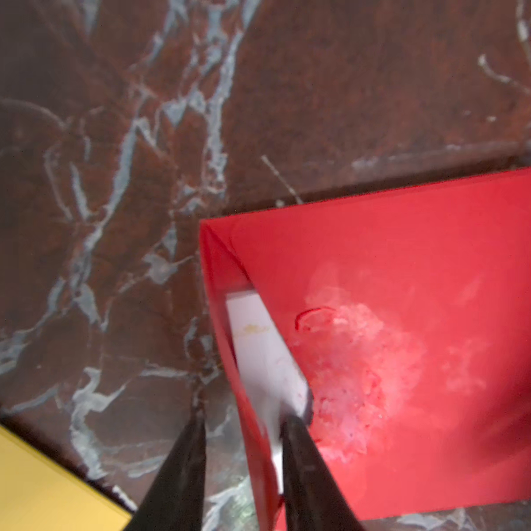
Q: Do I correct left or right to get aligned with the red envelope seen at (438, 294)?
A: right
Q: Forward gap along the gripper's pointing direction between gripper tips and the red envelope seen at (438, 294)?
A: 8 mm
